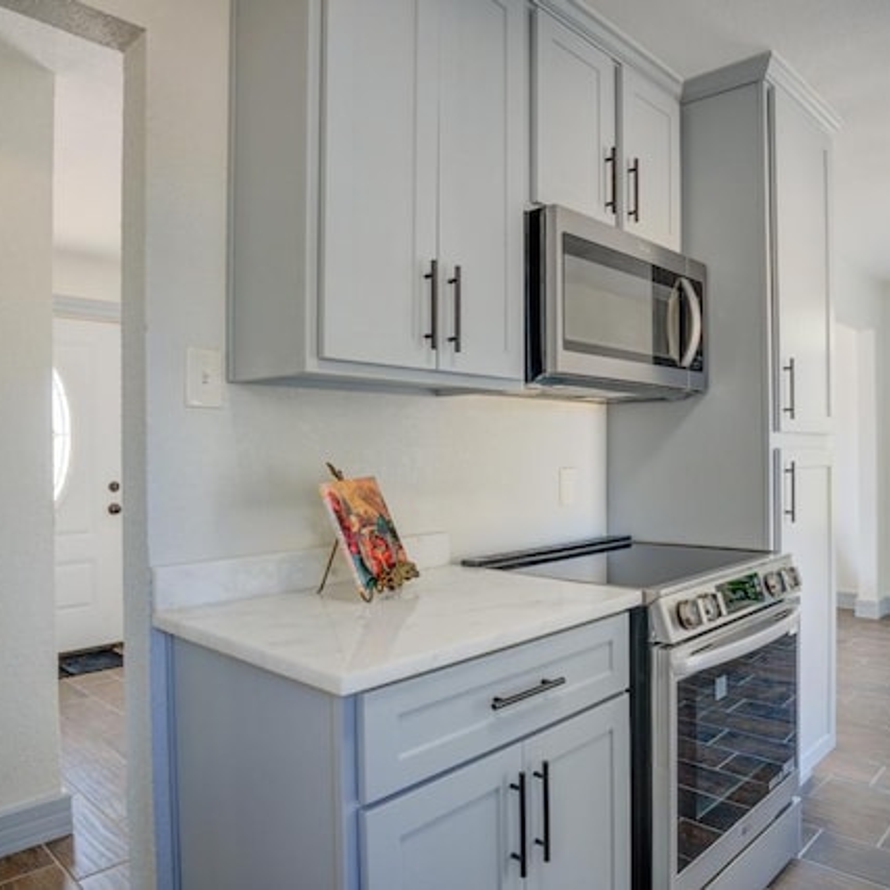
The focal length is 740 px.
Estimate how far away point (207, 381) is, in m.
1.60
